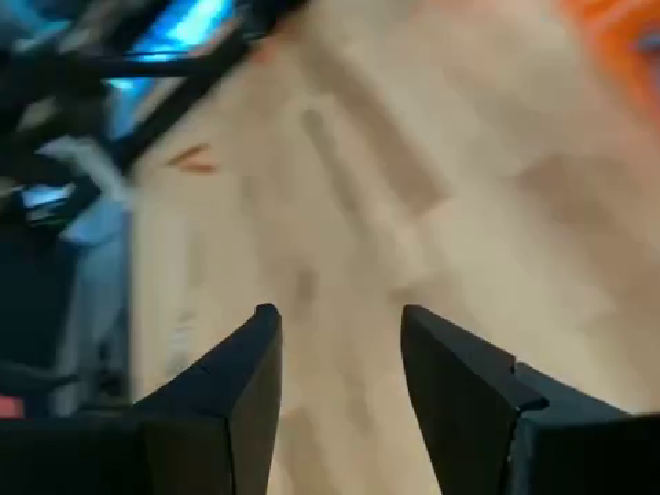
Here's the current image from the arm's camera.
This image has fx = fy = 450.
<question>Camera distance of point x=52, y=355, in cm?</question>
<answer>Around 226.1 cm.</answer>
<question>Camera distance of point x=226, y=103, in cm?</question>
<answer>Around 64.9 cm.</answer>
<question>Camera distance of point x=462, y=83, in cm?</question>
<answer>Around 40.4 cm.</answer>
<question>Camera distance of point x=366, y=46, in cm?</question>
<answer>Around 50.9 cm.</answer>
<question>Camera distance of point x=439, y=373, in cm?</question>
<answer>Around 8.4 cm.</answer>
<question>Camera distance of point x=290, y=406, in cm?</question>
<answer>Around 36.8 cm.</answer>
